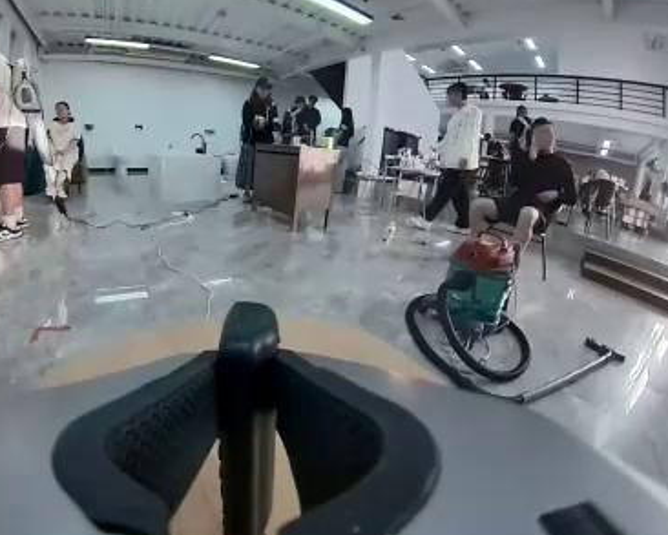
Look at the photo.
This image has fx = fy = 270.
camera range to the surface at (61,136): 1.937 m.
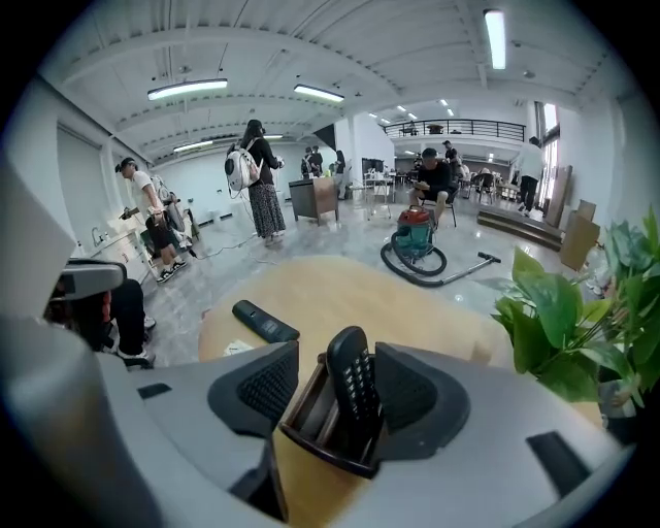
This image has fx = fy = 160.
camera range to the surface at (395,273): 1.211 m.
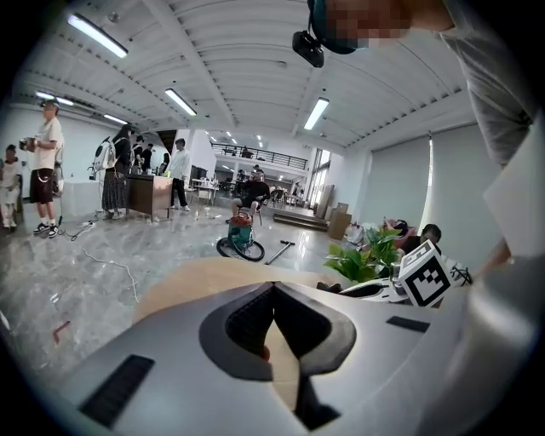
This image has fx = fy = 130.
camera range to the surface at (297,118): 2.655 m.
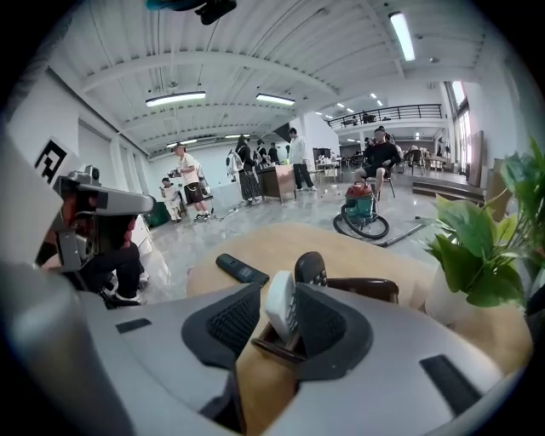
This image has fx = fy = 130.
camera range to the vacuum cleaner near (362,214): 1.256 m.
